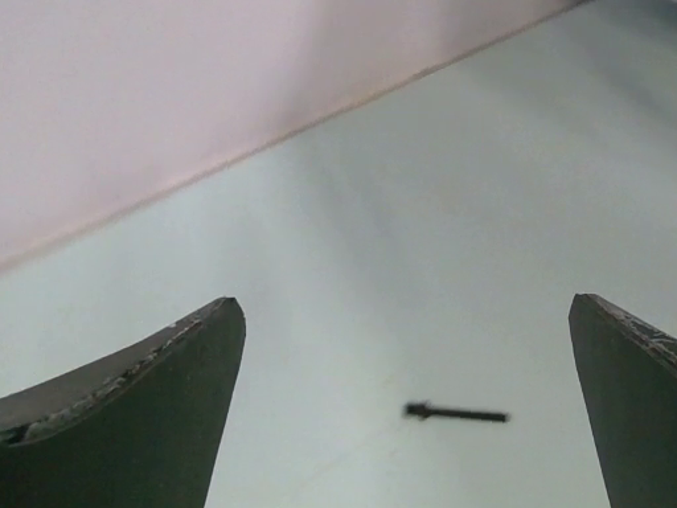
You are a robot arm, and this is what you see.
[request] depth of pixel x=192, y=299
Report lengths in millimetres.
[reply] I'd say 597 millimeters.
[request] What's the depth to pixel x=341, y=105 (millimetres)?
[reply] Somewhere near 719 millimeters.
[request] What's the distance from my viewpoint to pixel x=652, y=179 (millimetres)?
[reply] I'd estimate 506 millimeters.
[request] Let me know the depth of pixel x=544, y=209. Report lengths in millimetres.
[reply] It's about 526 millimeters away.
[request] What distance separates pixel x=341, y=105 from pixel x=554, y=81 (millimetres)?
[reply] I'd say 261 millimeters.
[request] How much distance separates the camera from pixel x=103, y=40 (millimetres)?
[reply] Close to 598 millimeters.
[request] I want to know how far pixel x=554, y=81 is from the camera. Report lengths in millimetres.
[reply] I'd estimate 630 millimeters.
